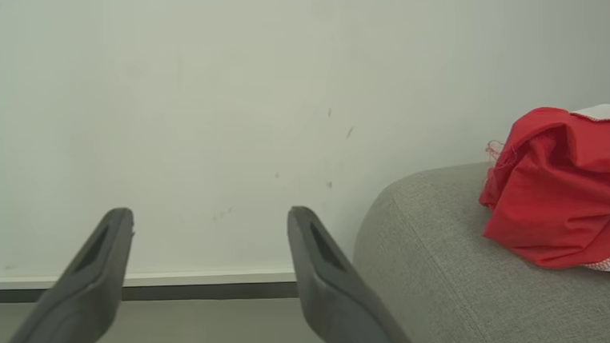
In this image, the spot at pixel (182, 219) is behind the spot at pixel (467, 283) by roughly 34.5 centimetres.
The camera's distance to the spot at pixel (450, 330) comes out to 34.3 centimetres.
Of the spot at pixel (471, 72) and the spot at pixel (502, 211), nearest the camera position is the spot at pixel (502, 211).
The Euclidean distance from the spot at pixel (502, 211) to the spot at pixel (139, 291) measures 69.1 centimetres.
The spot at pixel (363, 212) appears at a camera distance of 73.2 centimetres.
